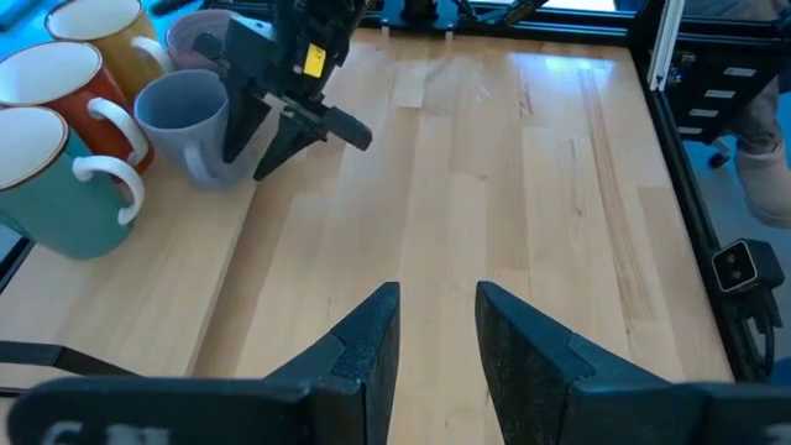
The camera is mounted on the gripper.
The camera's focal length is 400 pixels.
In image terms, the vertical direction the teal mug near <67, 209> must move to reach the orange mug near <56, 78> is up.
In order to be centred horizontally, the orange mug near <56, 78> would have to be shifted to the right.
Measured along the camera's axes, the move that sends the orange mug near <56, 78> to where the handle near <103, 109> is comes to 43 mm to the right, 28 mm down and 0 mm forward.
In the image, the sideways direction toward the teal mug near <67, 209> for the gripper is left.
